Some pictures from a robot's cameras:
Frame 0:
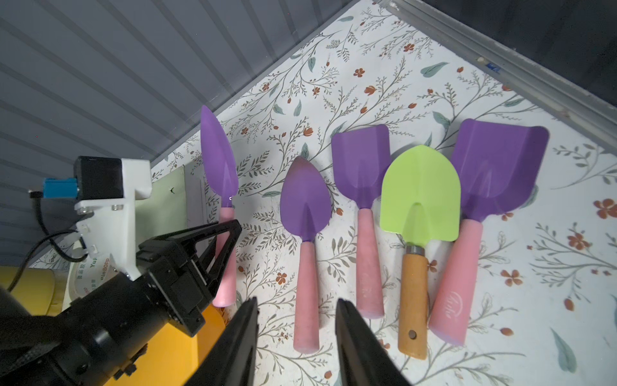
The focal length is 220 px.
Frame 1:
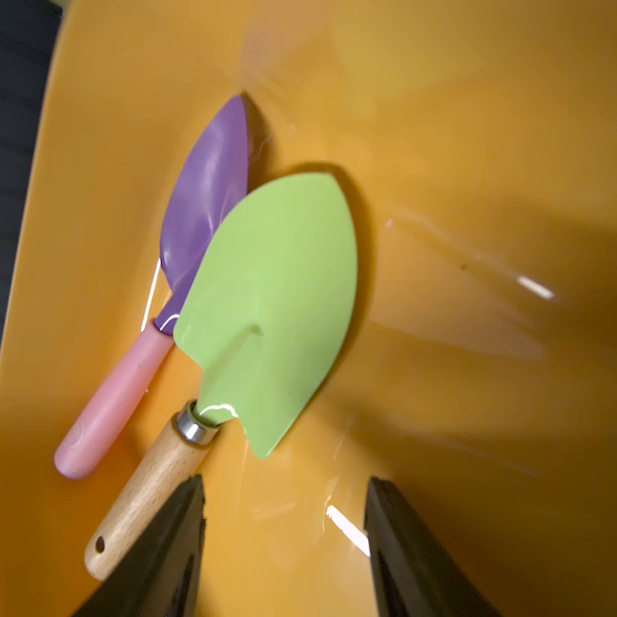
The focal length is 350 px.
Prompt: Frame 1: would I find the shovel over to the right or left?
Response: left

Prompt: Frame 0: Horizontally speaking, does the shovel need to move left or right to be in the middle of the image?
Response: left

